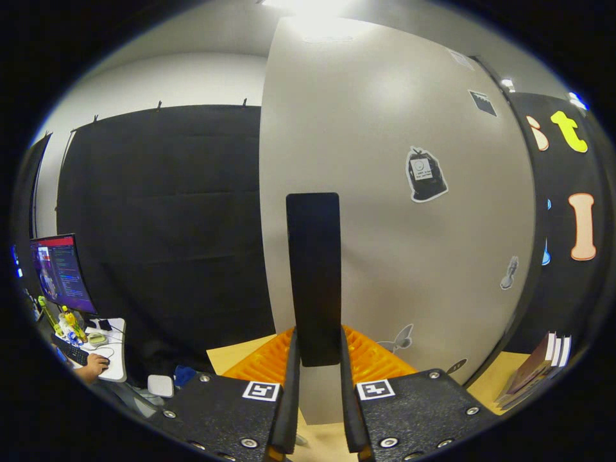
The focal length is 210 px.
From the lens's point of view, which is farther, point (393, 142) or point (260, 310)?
point (260, 310)

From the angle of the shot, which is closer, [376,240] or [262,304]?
[376,240]

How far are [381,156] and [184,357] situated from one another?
53.42 inches

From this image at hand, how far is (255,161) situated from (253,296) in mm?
882

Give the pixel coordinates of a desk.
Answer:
[115, 357]

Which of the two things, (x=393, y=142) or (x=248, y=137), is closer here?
(x=393, y=142)

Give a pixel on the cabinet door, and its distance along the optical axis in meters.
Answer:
[393,192], 0.155 meters

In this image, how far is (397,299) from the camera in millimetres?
155

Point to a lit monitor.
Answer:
[61, 272]

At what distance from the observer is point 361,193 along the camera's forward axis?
15.4 cm

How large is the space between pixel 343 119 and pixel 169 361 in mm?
1417

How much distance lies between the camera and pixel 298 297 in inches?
4.61

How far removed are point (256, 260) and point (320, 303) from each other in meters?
1.074

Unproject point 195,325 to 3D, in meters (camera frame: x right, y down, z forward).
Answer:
(-0.617, 0.565, 0.904)

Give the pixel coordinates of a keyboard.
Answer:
(74,351)

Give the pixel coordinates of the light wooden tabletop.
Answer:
(233, 353)

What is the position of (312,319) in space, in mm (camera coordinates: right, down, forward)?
(2, 62, 118)

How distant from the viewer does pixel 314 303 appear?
0.117m

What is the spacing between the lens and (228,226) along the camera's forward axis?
3.434 feet

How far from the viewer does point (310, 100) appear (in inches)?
5.90

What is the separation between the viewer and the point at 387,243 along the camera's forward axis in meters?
0.155

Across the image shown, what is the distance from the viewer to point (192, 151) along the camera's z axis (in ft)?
2.994

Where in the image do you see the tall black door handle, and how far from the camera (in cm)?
(314, 275), 11.6 cm
